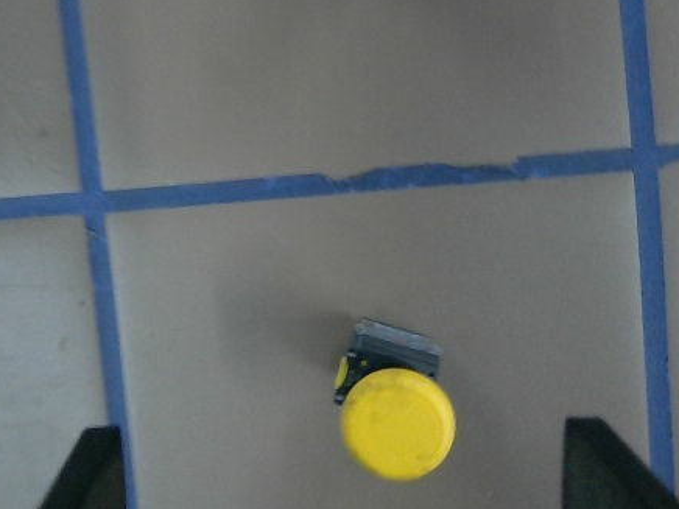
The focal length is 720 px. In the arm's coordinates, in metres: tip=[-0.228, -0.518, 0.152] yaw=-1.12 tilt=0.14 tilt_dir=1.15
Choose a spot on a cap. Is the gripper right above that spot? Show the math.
Cap: pixel (397, 417)
Spot straight below the gripper: (347, 308)
Offset right in the image ≈ 0.018 m
Offset up in the image ≈ -0.025 m
Image right, in the arm's axes = (cos(yaw), sin(yaw)) = (cos(-1.12), sin(-1.12)) = (0.436, -0.900)
Image up, in the arm's axes = (-sin(yaw), cos(yaw)) = (0.900, 0.436)
Move = offset right × image right + offset up × image up = 0.018 × (0.436, -0.900) + (-0.025) × (0.900, 0.436) = (-0.015, -0.027) m
New position = tip + move = (-0.228, -0.518) + (-0.015, -0.027) = (-0.243, -0.545) m
Length of the move = √((-0.015)² + (-0.027)²) = 0.031 m
Lined up (within 0.02 m)? 0.031 ≥ 0.02, so no
